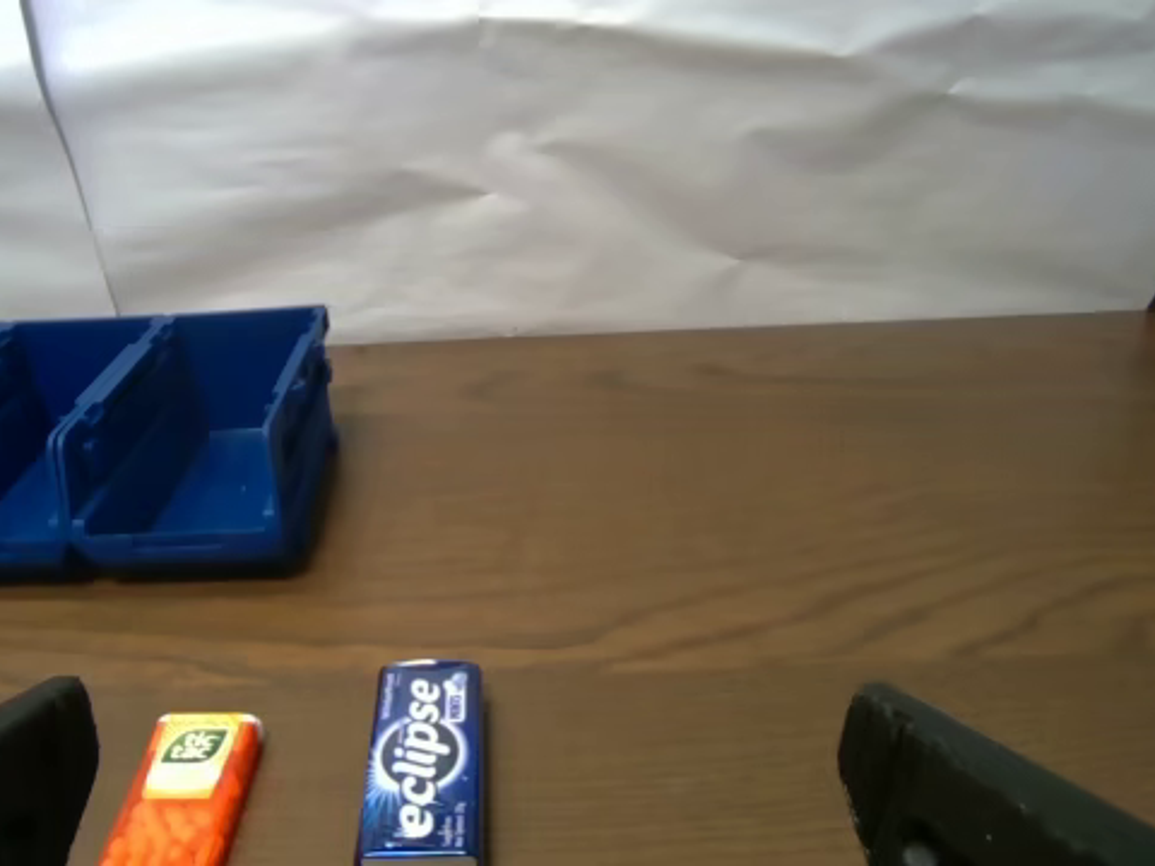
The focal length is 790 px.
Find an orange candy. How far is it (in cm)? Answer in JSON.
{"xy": [176, 821], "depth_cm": 25.3}
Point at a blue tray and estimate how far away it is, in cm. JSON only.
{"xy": [15, 446], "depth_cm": 46.4}
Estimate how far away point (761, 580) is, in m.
0.36
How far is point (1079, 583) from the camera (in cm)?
35.1
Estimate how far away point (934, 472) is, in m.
0.43
